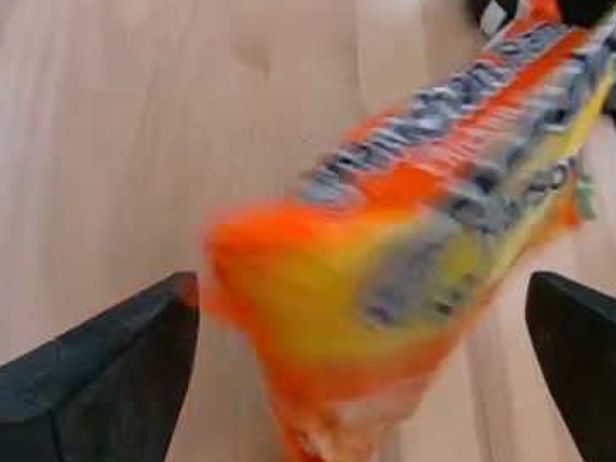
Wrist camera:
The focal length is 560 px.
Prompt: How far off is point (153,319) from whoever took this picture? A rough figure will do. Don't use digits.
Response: eighty-six millimetres

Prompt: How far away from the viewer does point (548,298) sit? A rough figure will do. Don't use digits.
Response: one hundred millimetres

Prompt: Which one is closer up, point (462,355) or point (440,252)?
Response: point (440,252)

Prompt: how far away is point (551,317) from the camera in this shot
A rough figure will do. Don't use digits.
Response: ninety-nine millimetres

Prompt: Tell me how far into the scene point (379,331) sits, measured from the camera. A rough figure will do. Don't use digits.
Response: ninety-six millimetres

